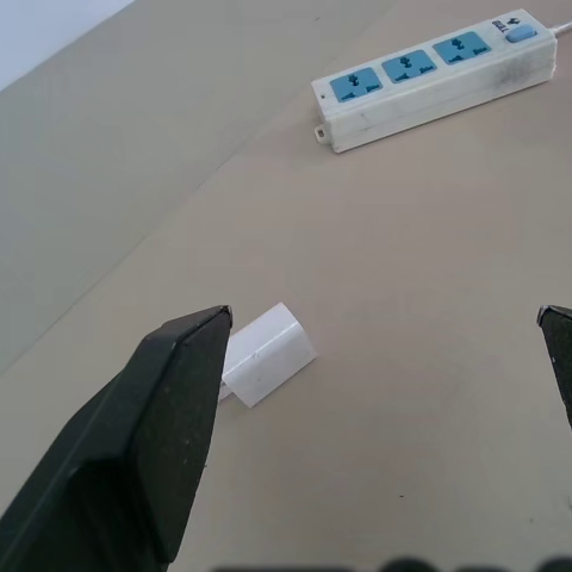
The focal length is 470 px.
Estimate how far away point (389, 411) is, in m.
0.229
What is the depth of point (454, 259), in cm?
27.4
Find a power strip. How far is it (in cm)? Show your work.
Location: (489, 60)
Endpoints: (323, 118), (555, 37)
Apparent size = sqrt((555 - 323)^2 + (118 - 37)^2) = 246 px
Physical size: about 16.7 cm
Depth = focal length * physical size / apparent size = 470 * 16.7 / 246 = 31.9 cm
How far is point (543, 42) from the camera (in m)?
0.318
